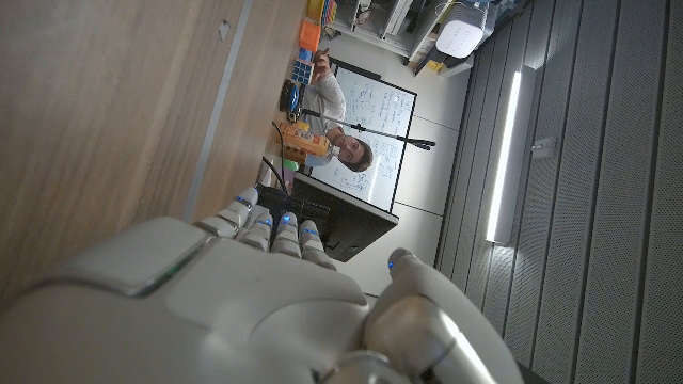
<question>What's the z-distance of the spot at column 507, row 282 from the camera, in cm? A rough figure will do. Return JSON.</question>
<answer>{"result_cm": 154}</answer>
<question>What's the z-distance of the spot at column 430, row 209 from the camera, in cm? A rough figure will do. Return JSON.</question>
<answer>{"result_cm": 225}</answer>
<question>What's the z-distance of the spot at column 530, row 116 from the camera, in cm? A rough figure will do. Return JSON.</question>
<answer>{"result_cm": 162}</answer>
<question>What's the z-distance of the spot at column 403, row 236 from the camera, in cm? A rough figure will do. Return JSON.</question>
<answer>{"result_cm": 223}</answer>
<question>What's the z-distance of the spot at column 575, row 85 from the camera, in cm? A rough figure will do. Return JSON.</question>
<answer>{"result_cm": 137}</answer>
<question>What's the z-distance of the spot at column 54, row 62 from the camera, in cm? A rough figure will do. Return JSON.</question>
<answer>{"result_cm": 10}</answer>
